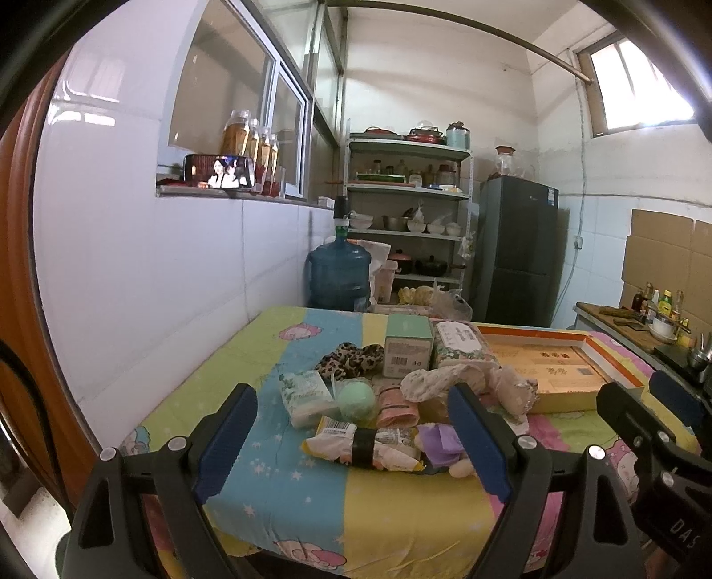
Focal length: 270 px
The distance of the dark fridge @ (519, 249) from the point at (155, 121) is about two hundred twenty-one centimetres.
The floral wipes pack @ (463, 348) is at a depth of thirty-five centimetres.
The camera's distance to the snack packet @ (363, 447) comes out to twenty-two centimetres.
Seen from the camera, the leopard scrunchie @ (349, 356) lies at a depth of thirty-nine centimetres.
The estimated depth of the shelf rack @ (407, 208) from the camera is two hundred twenty-one centimetres.
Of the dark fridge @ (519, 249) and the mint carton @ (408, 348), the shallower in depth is the mint carton.
